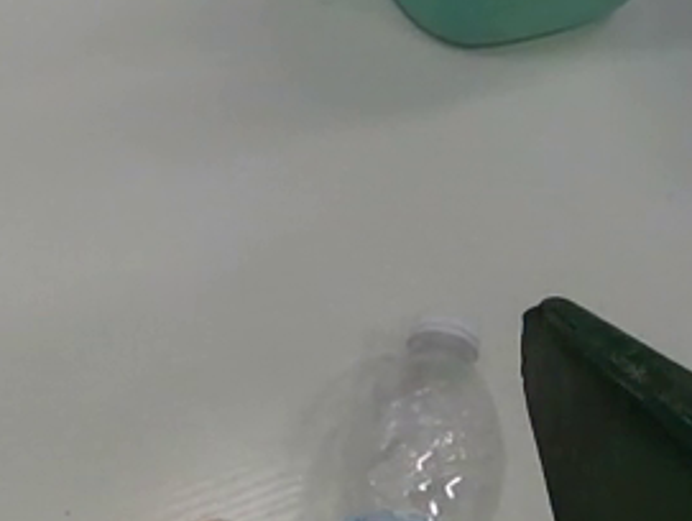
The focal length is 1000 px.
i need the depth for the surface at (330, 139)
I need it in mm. 530 mm.
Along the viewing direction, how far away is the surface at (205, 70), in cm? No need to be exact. 53 cm.
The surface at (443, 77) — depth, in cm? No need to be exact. 58 cm.
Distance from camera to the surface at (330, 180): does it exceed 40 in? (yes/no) No.
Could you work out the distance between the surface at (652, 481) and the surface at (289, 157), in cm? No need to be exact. 42 cm.
